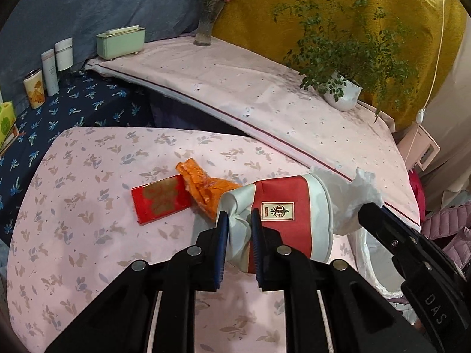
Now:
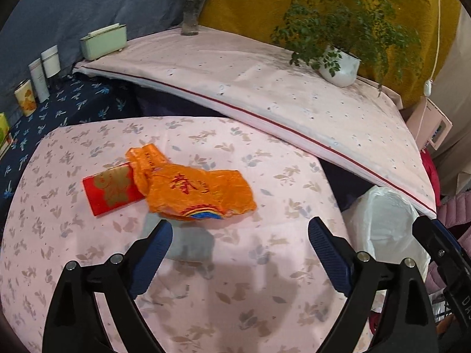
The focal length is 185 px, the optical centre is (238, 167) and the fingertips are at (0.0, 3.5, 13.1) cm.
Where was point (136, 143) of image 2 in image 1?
[172, 155]
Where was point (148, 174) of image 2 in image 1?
[198, 187]
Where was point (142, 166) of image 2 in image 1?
[194, 179]
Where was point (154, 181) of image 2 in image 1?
[214, 193]
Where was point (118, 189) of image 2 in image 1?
[166, 199]
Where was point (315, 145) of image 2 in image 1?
[323, 167]
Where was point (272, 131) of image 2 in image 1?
[289, 152]
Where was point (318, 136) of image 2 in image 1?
[326, 159]
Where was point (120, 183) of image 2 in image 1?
[168, 194]
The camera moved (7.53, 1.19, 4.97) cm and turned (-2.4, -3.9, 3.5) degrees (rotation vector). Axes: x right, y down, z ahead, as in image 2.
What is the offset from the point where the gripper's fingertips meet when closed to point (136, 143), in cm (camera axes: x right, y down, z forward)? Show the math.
In image 1: (172, 155)
Lens distortion: too large to triangulate
Estimated depth ≈ 28.8 cm
Right of the camera ≈ -18.0 cm
Down from the camera ≈ -4.2 cm
Offset = (right, down, depth) - fingertips = (-18.0, -4.2, 28.8) - (0.0, 3.5, 13.1) = (-18.0, -7.7, 15.7) cm
Would the fingertips close on that exact spot? no
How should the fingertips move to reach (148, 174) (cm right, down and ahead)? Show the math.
In image 1: (198, 187)
Lens distortion: too large to triangulate
Estimated depth ≈ 20.2 cm
Right of the camera ≈ -10.8 cm
Down from the camera ≈ 0.9 cm
Offset = (right, down, depth) - fingertips = (-10.8, 0.9, 20.2) - (0.0, 3.5, 13.1) = (-10.8, -2.6, 7.1) cm
Would the fingertips close on that exact spot? no
